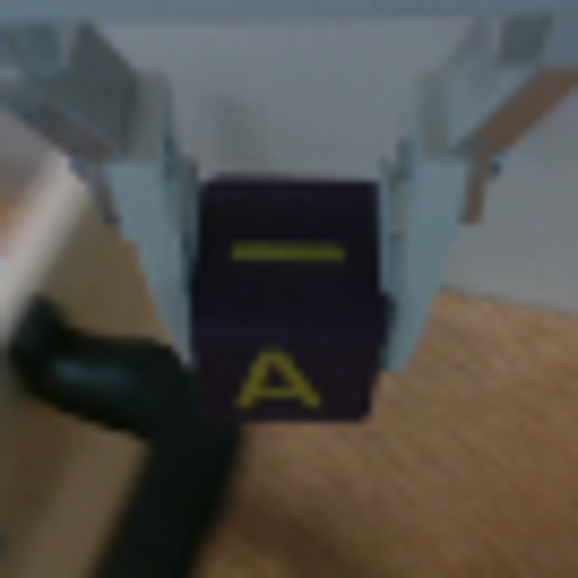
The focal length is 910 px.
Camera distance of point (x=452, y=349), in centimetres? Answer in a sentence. It's about 47.7 cm away.
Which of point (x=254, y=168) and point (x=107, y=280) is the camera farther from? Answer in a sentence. It's point (x=254, y=168).
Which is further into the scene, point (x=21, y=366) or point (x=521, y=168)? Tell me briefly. Point (x=521, y=168), I'd say.
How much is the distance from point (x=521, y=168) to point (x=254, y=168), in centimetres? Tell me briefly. Roughly 13.7 cm in a straight line.
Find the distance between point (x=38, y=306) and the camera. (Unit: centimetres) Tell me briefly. About 29.8 cm from the camera.
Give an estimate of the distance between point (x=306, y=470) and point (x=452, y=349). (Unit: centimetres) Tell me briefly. Estimated: 10.2 cm.
